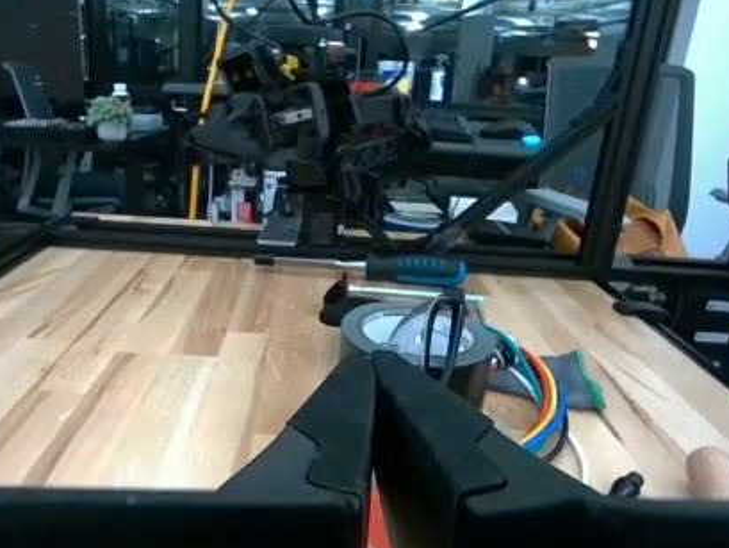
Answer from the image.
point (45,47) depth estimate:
304 cm
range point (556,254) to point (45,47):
326 cm
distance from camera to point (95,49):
310 cm
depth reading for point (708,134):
323 cm
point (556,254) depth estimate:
82 cm
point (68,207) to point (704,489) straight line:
305 cm
